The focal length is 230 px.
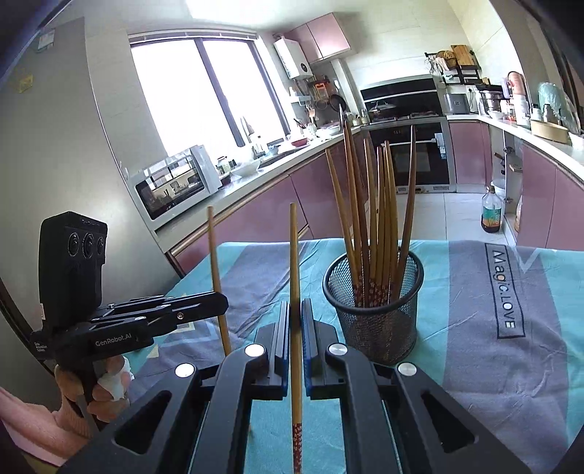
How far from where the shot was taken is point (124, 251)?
496 millimetres

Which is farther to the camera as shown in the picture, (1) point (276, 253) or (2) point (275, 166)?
(2) point (275, 166)

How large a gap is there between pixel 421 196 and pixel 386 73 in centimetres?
152.9

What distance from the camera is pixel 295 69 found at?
183.8 cm

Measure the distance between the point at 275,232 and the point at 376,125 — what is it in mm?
1708

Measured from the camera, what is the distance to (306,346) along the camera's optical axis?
8.3 centimetres

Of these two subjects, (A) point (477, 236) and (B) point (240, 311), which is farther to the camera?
(A) point (477, 236)

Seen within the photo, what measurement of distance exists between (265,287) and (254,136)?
158.9cm

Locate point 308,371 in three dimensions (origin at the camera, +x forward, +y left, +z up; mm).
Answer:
(73, -5, -43)

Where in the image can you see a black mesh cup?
(376, 328)

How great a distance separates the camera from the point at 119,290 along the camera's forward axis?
18.88 inches

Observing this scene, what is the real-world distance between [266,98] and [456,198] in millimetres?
2194

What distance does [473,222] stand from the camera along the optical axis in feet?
4.42

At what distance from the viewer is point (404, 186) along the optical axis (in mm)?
2123

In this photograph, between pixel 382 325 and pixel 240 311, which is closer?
pixel 382 325

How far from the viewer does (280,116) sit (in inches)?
83.13

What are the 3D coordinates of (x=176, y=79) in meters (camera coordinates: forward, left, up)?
(1.138, 0.889, 1.312)

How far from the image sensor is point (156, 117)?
1.09 m
